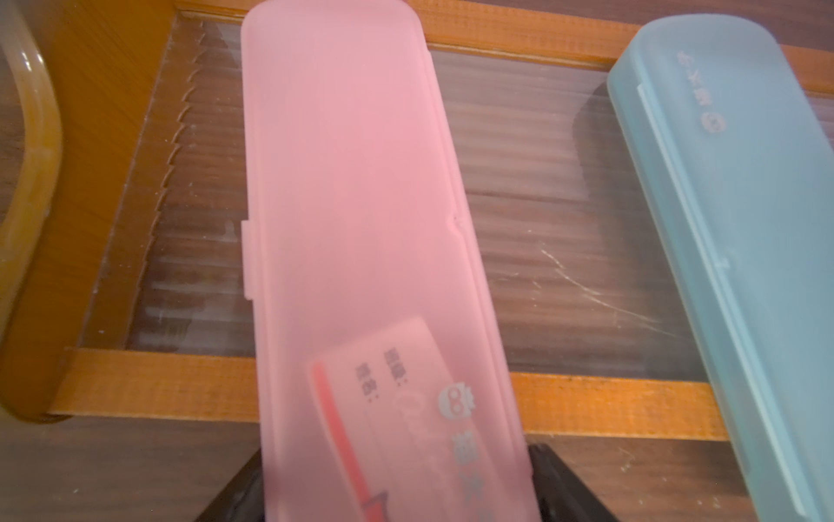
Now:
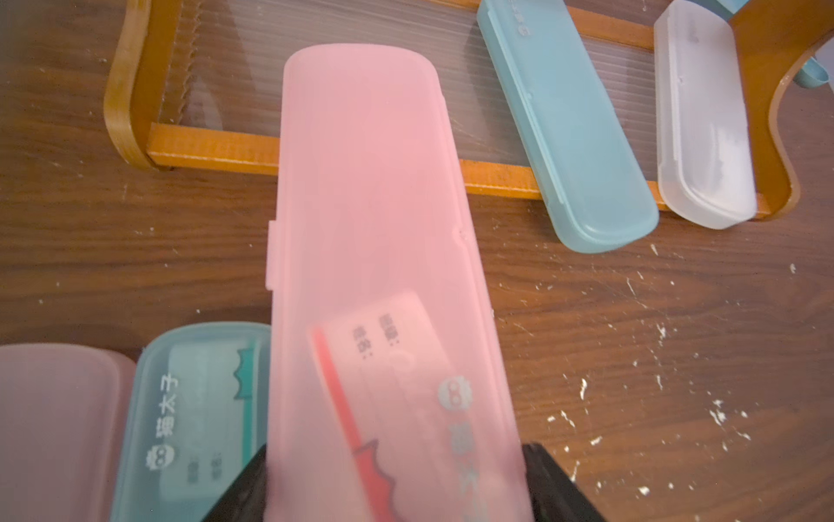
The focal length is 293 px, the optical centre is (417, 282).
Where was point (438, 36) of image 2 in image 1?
[536, 111]
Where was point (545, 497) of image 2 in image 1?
on the gripper
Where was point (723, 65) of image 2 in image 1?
out of view
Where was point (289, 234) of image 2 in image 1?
moved
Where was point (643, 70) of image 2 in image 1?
out of view
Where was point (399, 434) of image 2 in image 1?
moved
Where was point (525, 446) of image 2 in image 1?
on the gripper
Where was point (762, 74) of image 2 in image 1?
out of view
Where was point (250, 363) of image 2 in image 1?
out of view
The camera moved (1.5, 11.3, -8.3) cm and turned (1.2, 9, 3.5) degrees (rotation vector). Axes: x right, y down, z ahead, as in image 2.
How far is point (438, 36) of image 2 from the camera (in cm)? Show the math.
Match in image 1: (536, 111)
Lens distortion: small, but non-square pixels can throw off triangulation
Estimated depth ≈ 25.5 cm
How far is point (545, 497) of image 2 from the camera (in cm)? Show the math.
Match in image 1: it moves with the camera, so can't triangulate
Estimated depth ≈ 7.3 cm
